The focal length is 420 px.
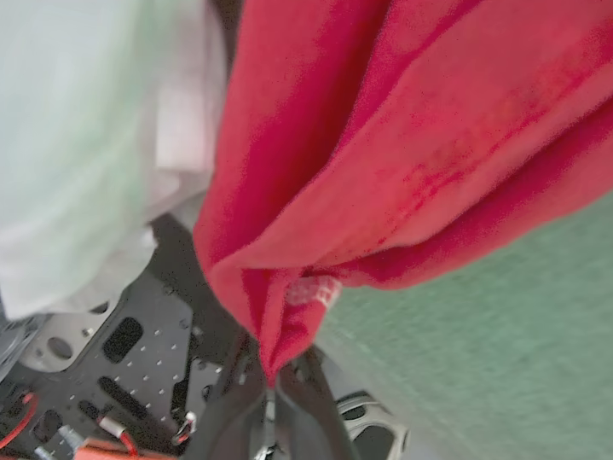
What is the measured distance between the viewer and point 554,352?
104 millimetres

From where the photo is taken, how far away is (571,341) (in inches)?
3.98

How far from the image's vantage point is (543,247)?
92 mm

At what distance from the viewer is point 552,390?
110 millimetres

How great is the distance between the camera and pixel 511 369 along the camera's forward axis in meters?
0.112

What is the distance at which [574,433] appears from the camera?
0.375ft
